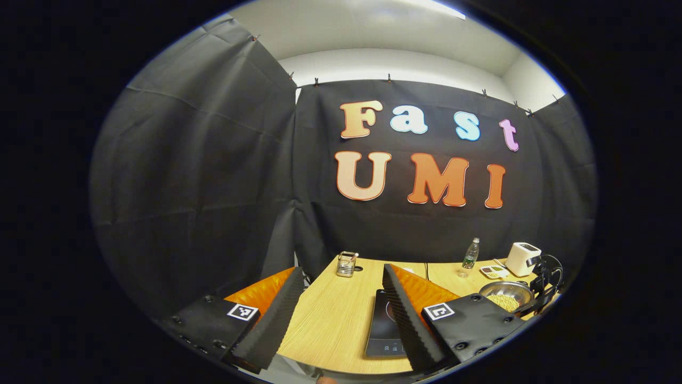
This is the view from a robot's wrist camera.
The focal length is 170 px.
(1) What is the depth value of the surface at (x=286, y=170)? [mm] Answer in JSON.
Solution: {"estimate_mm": 992}
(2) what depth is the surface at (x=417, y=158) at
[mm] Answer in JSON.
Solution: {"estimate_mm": 882}
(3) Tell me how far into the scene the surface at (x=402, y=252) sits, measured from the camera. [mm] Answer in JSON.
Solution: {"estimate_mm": 915}
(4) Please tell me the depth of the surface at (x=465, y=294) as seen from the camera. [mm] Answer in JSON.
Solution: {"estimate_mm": 440}
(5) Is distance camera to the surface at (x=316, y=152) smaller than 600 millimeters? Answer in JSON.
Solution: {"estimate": false}
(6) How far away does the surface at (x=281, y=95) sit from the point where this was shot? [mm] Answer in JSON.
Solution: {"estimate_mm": 867}
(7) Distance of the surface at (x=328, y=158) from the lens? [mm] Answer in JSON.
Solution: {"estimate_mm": 1003}
